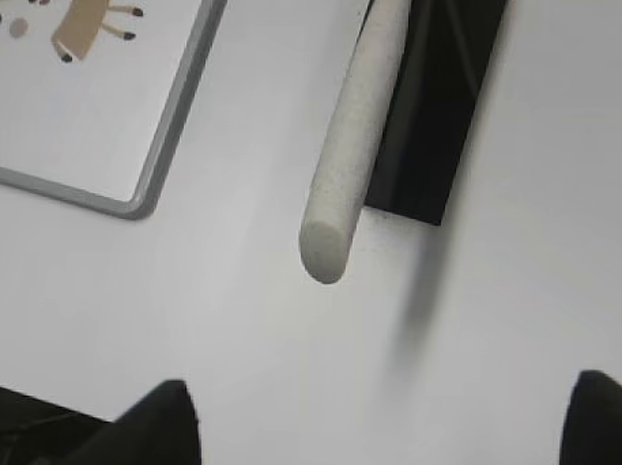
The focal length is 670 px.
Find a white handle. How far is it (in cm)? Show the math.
Location: (346, 166)
Opposite edges: (329, 126), (380, 140)
Size in the image = √((380 − 329)² + (140 − 126)²) = 53 px
True size ≈ 2.0 cm
Depth = focal length × true size / size in the image = 670 × 2.0 / 53 = 25.3 cm
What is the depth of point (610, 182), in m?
0.39
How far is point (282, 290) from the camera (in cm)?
38.4
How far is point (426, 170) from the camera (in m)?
0.39
